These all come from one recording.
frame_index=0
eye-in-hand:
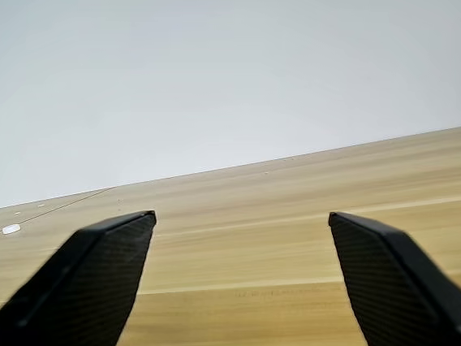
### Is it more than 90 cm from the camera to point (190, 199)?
No.

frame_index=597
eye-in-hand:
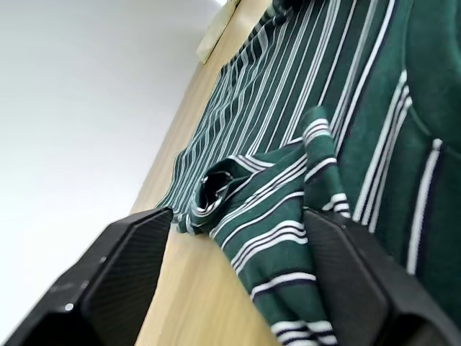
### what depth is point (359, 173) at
~9.6 cm.

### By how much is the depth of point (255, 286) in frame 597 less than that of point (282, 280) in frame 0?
8.2 cm.

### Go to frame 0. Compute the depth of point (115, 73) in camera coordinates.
~57.2 cm.

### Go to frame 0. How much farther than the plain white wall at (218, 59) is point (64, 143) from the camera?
~8.9 cm.

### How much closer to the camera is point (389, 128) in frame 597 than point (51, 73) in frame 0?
48.7 cm.

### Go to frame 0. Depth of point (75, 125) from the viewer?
~61.6 cm.

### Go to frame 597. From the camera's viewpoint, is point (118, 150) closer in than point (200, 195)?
No.

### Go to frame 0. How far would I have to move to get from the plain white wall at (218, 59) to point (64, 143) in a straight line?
~43.1 cm.

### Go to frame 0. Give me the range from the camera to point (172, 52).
~54.8 cm.

